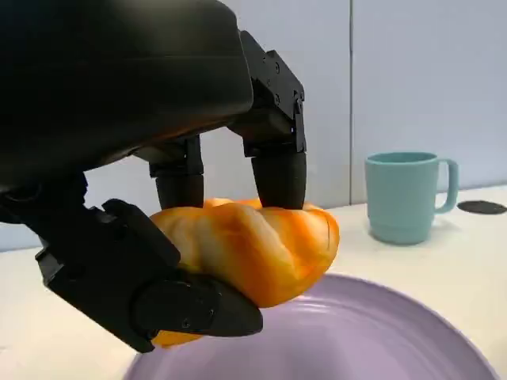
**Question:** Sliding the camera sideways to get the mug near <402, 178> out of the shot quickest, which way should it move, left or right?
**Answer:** Left.

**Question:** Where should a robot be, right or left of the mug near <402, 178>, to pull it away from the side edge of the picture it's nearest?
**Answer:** Left.

